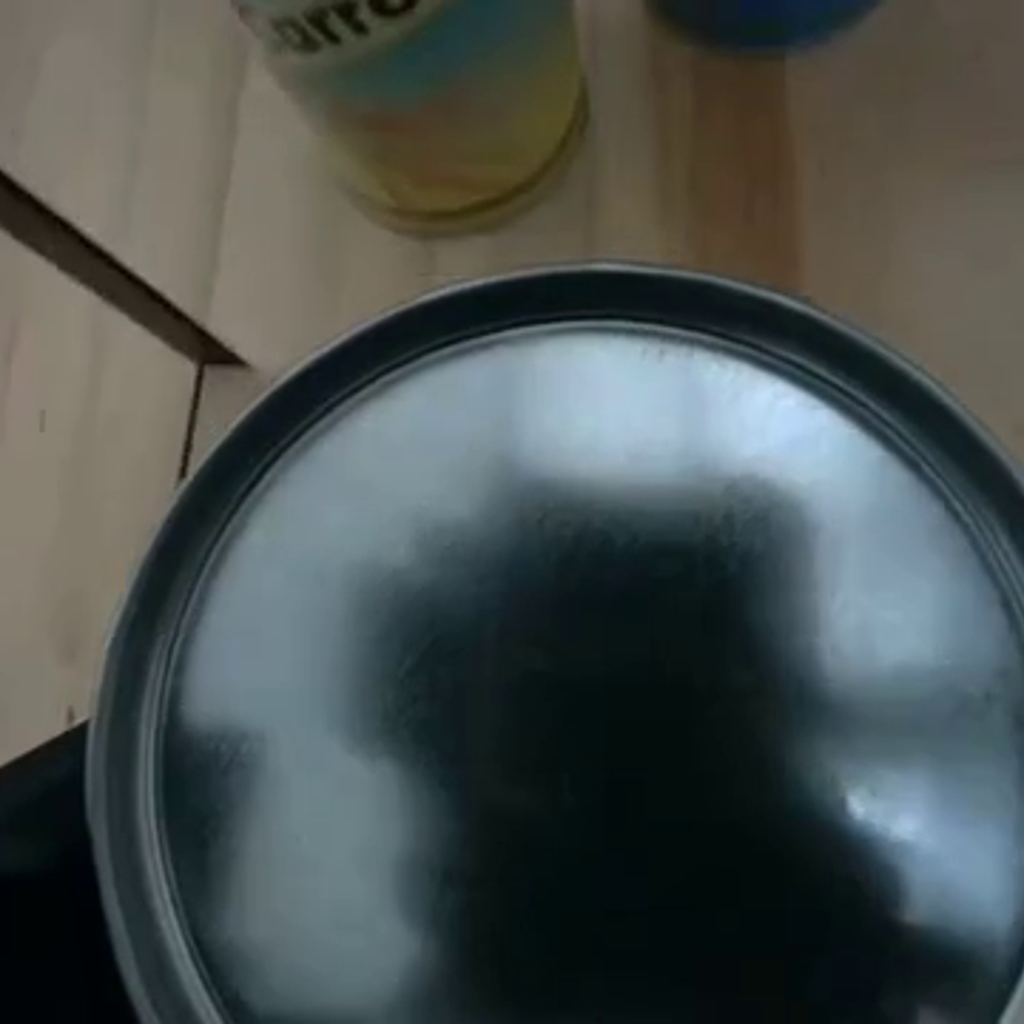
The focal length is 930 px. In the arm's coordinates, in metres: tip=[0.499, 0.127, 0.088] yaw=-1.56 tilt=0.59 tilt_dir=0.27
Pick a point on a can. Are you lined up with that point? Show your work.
Can: at (612, 655)
Spot straight below the gripper: (604, 683)
Error right in the picture: about 0.005 m
Error up in the picture: about -0.001 m
Picture right, in the arm's axes = (cos(yaw), sin(yaw)) = (cos(-1.56), sin(-1.56)) = (0.011, -1.000)
Picture up, in the arm's axes = (-sin(yaw), cos(yaw)) = (1.000, 0.011)
Move = error right * picture right + error up * picture up = 0.005 * (0.011, -1.000) + (-0.001) * (1.000, 0.011) = (-0.001, -0.005) m
Goal = tip + move = (0.499, 0.127) + (-0.001, -0.005) = (0.498, 0.122) m
Length of the move = sqrt((-0.001)^2 + (-0.005)^2) = 0.005 m
Lined up (within 0.02 m)? 0.005 < 0.02, so yes
